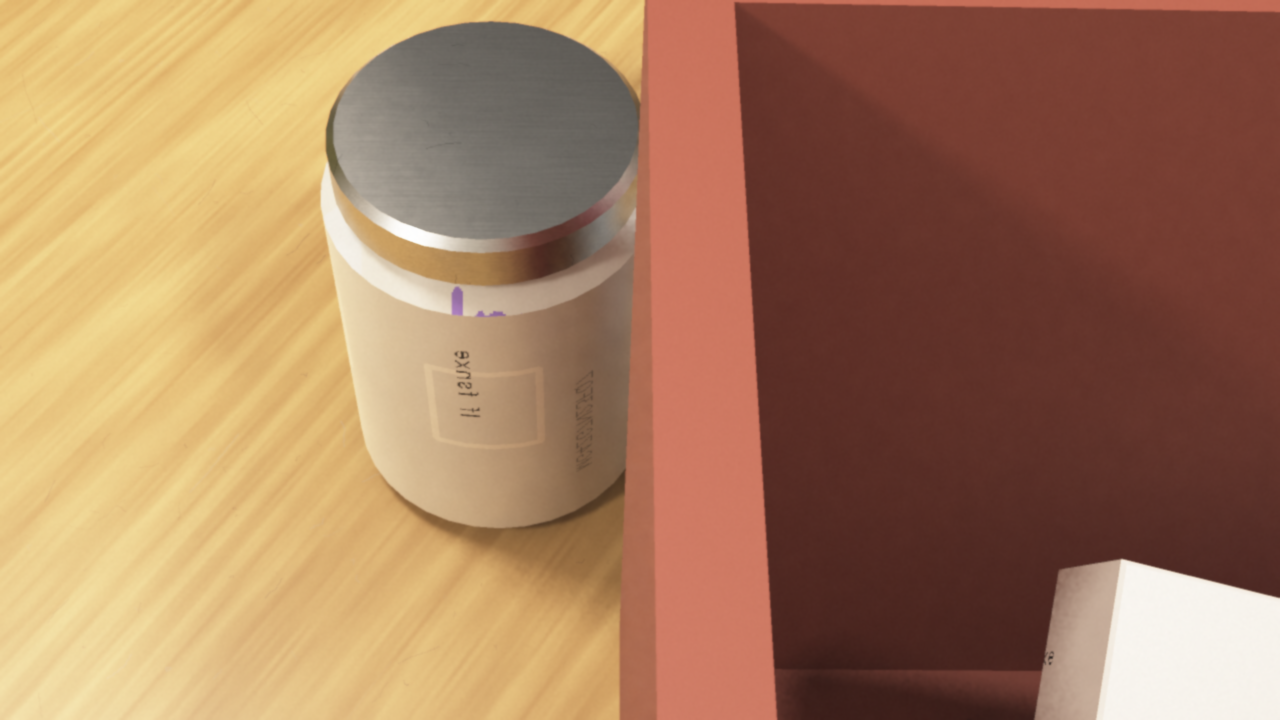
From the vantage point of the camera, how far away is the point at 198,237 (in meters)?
0.505

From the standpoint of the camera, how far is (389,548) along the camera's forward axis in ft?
1.452

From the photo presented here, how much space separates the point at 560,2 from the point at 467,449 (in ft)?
0.711

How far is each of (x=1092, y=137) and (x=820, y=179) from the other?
44mm

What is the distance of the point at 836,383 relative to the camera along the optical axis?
0.324 metres

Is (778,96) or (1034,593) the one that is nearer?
(778,96)

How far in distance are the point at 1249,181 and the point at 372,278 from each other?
0.613 ft

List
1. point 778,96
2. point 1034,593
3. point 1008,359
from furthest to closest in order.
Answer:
point 1034,593, point 1008,359, point 778,96

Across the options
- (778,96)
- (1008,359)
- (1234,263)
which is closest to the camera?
(778,96)

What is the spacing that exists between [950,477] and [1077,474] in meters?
0.026

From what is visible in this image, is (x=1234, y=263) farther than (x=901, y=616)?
No

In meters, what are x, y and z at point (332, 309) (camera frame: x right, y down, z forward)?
(-0.090, -0.015, 0.490)

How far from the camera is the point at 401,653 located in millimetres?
424

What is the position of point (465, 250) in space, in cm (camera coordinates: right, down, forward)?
(-3.7, -2.3, 35.6)

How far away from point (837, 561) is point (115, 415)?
0.693 ft

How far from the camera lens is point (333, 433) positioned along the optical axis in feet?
1.522

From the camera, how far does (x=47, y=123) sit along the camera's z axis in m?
0.532

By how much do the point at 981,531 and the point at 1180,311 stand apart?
81 mm

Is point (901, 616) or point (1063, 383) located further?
point (901, 616)

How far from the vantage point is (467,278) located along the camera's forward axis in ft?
1.192

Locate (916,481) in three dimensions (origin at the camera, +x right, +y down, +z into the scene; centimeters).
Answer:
(5.8, 2.5, 35.2)

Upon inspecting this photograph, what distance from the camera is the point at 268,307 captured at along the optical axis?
0.490 m

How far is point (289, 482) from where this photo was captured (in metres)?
0.454
